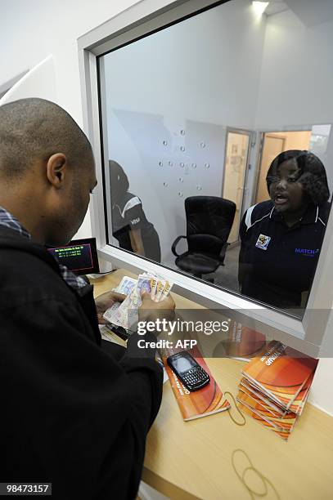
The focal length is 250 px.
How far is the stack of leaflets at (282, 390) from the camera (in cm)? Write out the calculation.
Endpoints: (291, 348), (258, 421)
Actual size ≈ 22.3 cm
Apparent size = √((291 - 258)² + (421 - 348)²) = 80 px
Depth = focal length · actual size / apparent size = 250 · 22.3 / 80 = 69.7 cm
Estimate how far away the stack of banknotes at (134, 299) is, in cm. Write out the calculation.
Endpoints: (151, 274), (126, 329)
Actual size ≈ 23.5 cm
Apparent size = √((151 - 126)² + (329 - 274)²) = 60 px
Depth = focal length · actual size / apparent size = 250 · 23.5 / 60 = 97.9 cm
